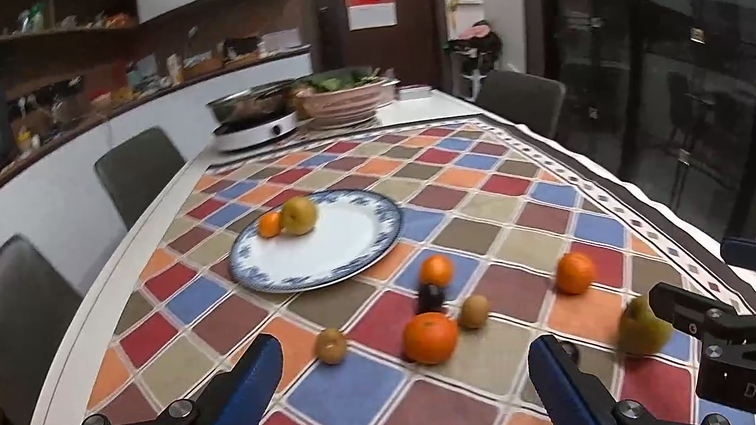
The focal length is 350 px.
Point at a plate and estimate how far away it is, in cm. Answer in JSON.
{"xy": [357, 227], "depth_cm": 42.8}
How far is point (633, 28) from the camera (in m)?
1.058
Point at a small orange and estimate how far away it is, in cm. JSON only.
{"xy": [432, 334], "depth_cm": 24.2}
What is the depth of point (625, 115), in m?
1.285
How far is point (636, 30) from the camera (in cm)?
104.0
